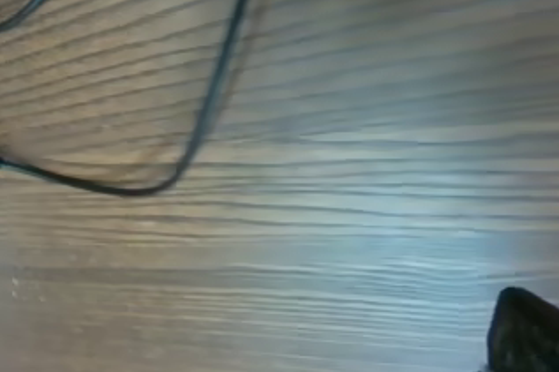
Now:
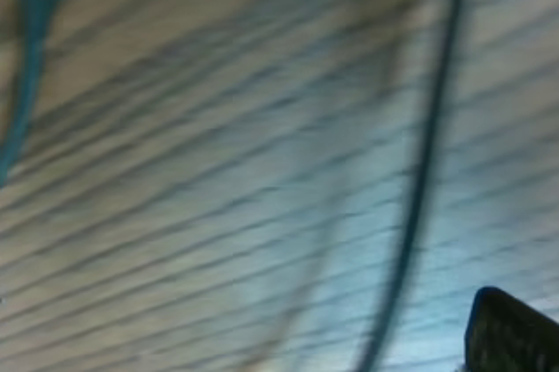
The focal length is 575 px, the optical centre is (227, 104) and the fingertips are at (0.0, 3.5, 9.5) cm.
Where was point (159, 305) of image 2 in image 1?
[118, 94]
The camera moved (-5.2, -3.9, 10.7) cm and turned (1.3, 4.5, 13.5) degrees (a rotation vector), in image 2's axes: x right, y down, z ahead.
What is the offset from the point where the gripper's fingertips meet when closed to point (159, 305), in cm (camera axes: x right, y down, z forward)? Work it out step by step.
Same point in image 1: (118, 94)
Lens distortion: small
Without the rotation = (118, 94) rotated by (-1.3, -4.5, -13.5) degrees = (73, 138)
Disparity in y = 138 - 305 = -167 px
Pixels from centre = 138 - 104 = 34 px
Depth = (focal length * move down - pixels from centre * move ahead) / disparity = (575 * (-3.9) - 34 * 10.7) / (-167) = (-2242.5 - 363.8) / (-167) = -2606.3 / (-167) = 15.6 cm
Right of the camera = (x - centre x) * depth / focal length = (159 - 227) * 15.6 / 575 = -1.8 cm
Down from the camera = (y - centre y) * depth / focal length = (305 - 104) * 15.6 / 575 = 5.5 cm
Offset = (right, down, depth) - fingertips = (-1.8, 5.5, 15.6) - (0.0, 3.5, 9.5) = (-1.8, 2.0, 6.1) cm
Between the fingers? no
